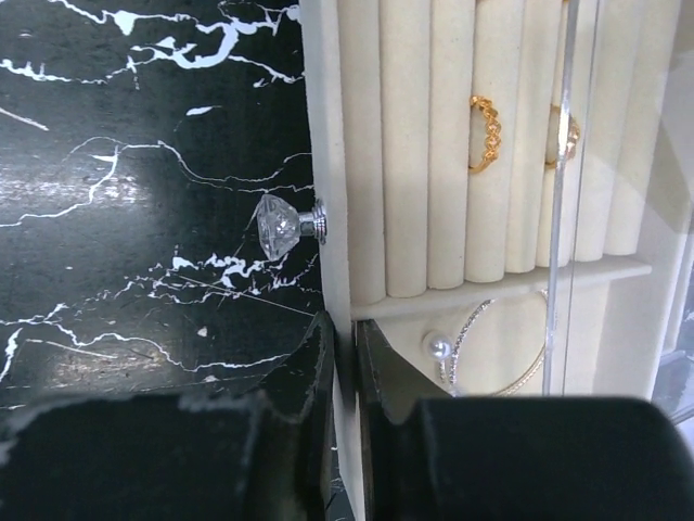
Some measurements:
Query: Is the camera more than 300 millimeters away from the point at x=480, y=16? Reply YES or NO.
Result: NO
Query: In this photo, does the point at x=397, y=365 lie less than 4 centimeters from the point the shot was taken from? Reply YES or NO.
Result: NO
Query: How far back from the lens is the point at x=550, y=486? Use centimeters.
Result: 3.0 centimeters
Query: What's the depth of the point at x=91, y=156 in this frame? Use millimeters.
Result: 169 millimeters
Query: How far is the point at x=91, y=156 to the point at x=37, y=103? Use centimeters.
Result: 2.5 centimeters
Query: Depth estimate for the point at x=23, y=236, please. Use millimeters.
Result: 169 millimeters
